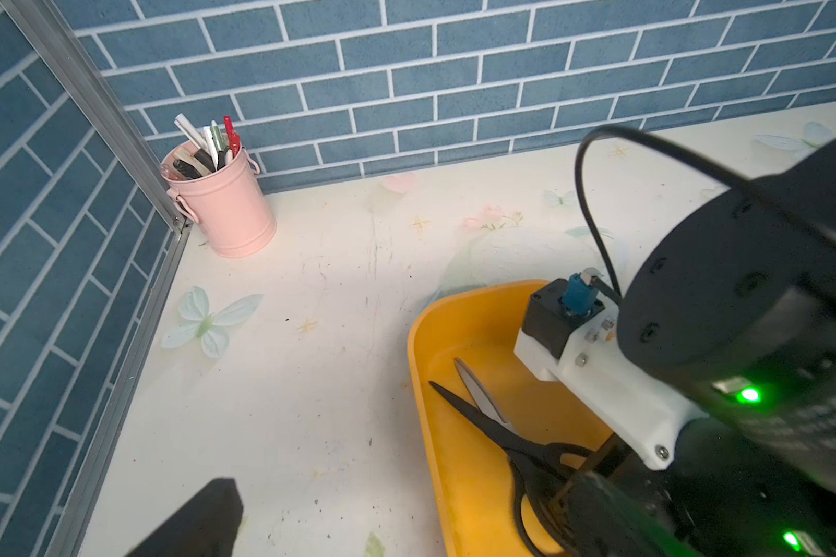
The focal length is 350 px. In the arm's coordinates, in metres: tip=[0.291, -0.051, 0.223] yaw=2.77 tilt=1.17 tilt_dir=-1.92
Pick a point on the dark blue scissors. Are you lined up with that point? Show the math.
Dark blue scissors: pixel (541, 475)
Going straight down, the gripper lands at: (424, 553)
Gap right in the picture ≈ 0.089 m
Gap up in the picture ≈ 0.040 m
Picture right, in the arm's axes = (cos(yaw), sin(yaw)) = (cos(2.77), sin(2.77)) = (-0.932, 0.363)
Picture up, in the arm's axes = (-sin(yaw), cos(yaw)) = (-0.363, -0.932)
Move = gap right × picture right + gap up × picture up = 0.089 × (-0.932, 0.363) + 0.040 × (-0.363, -0.932) = (-0.097, -0.005) m
Target = tip + move = (0.291, -0.051) + (-0.097, -0.005) = (0.194, -0.056) m
Length of the move = √((-0.097)² + (-0.005)²) = 0.097 m
Lined up (within 0.02 m)? 0.097 ≥ 0.02, so no
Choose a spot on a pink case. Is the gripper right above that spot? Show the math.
Pink case: pixel (222, 202)
Going straight down, the gripper lands at: (424, 553)
Gap right in the picture ≈ -0.229 m
Gap up in the picture ≈ 0.321 m
Picture right, in the arm's axes = (cos(yaw), sin(yaw)) = (cos(2.77), sin(2.77)) = (-0.932, 0.363)
Picture up, in the arm's axes = (-sin(yaw), cos(yaw)) = (-0.363, -0.932)
Move = gap right × picture right + gap up × picture up = -0.229 × (-0.932, 0.363) + 0.321 × (-0.363, -0.932) = (0.097, -0.382) m
Target = tip + move = (0.291, -0.051) + (0.097, -0.382) = (0.388, -0.433) m
Length of the move = √(0.097² + (-0.382)²) = 0.394 m
Lined up (within 0.02 m)? 0.394 ≥ 0.02, so no
